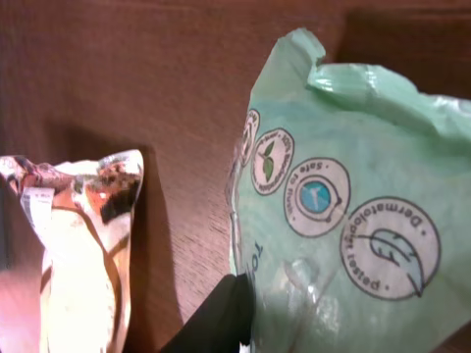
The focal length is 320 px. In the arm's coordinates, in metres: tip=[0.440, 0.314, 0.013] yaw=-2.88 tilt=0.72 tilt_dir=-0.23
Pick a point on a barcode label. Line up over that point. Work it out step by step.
Barcode label: at (36, 199)
Going straight down, the gripper lands at: (320, 270)
Gap right in the picture: about -0.205 m
Gap up in the picture: about 0.004 m
Picture right, in the arm's axes = (cos(yaw), sin(yaw)) = (cos(-2.88), sin(-2.88)) = (-0.966, -0.259)
Picture up, in the arm's axes = (-sin(yaw), cos(yaw)) = (0.259, -0.966)
Move = gap right * picture right + gap up * picture up = -0.205 * (-0.966, -0.259) + 0.004 * (0.259, -0.966) = (0.199, 0.049) m
Target = tip + move = (0.440, 0.314) + (0.199, 0.049) = (0.639, 0.363) m
Distance to move = sqrt(0.199^2 + 0.049^2) = 0.205 m
Lined up to begin with (within 0.02 m)? 0.205 >= 0.02, so no
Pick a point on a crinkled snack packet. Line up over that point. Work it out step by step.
Crinkled snack packet: at (78, 195)
Going straight down, the gripper lands at: (320, 270)
Gap right in the picture: about -0.156 m
Gap up in the picture: about 0.012 m
Picture right, in the arm's axes = (cos(yaw), sin(yaw)) = (cos(-2.88), sin(-2.88)) = (-0.966, -0.259)
Picture up, in the arm's axes = (-sin(yaw), cos(yaw)) = (0.259, -0.966)
Move = gap right * picture right + gap up * picture up = -0.156 * (-0.966, -0.259) + 0.012 * (0.259, -0.966) = (0.154, 0.029) m
Target = tip + move = (0.440, 0.314) + (0.154, 0.029) = (0.594, 0.343) m
Distance to move = sqrt(0.154^2 + 0.029^2) = 0.157 m
Lined up to begin with (within 0.02 m)? 0.157 >= 0.02, so no
